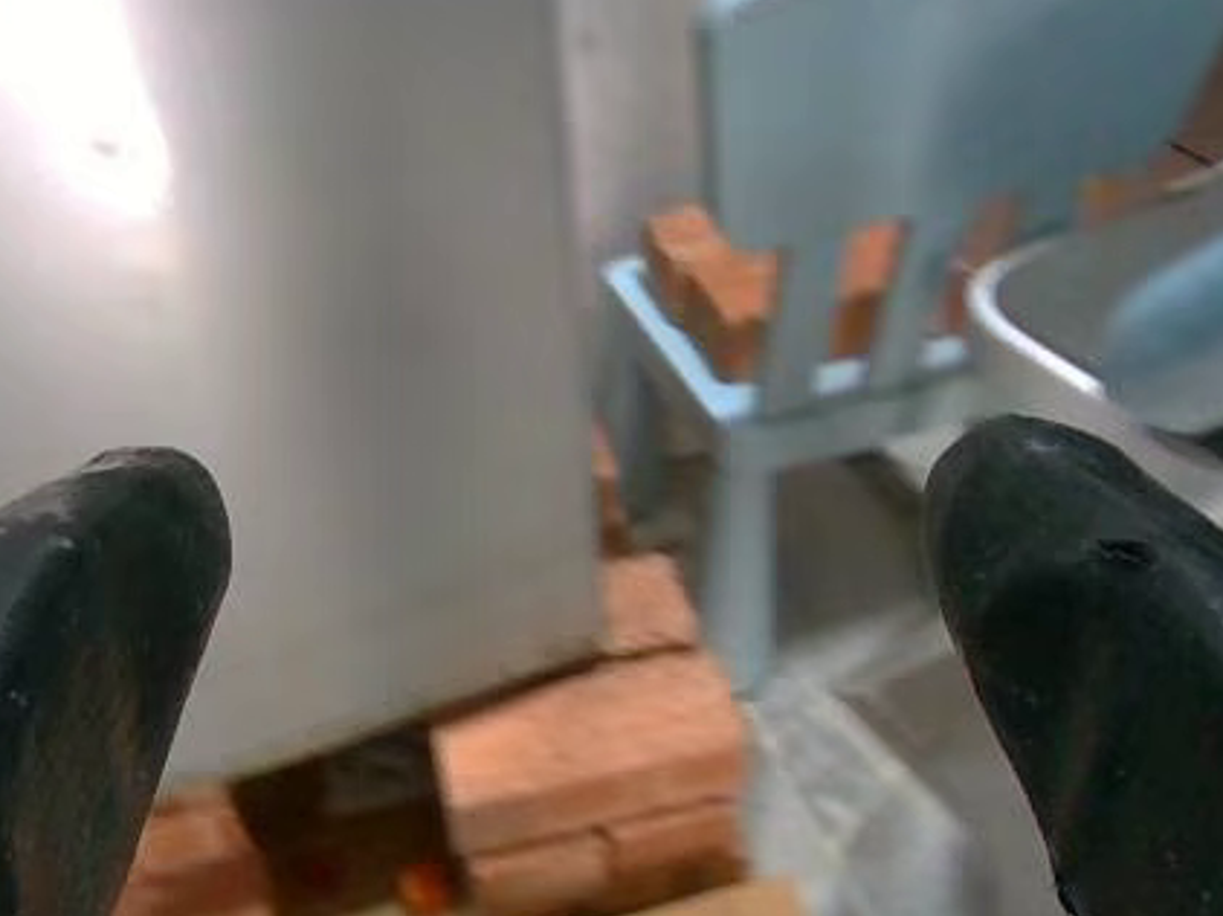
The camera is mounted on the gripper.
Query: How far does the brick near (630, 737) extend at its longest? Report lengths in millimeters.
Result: 211
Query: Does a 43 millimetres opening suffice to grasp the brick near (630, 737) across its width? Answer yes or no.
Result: no
